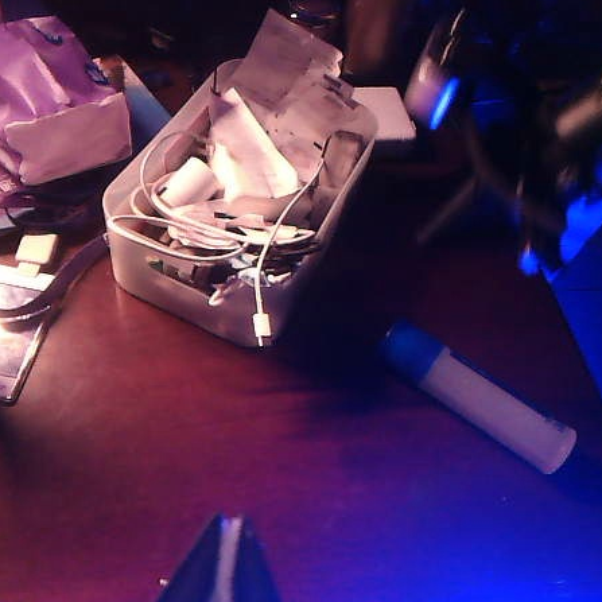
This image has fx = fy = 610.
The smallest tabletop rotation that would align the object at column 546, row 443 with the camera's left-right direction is 33°.
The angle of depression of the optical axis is 57°.
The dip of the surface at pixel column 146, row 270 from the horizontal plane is 89°.
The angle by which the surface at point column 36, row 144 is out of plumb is 5°.
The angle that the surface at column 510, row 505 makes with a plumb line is 90°.
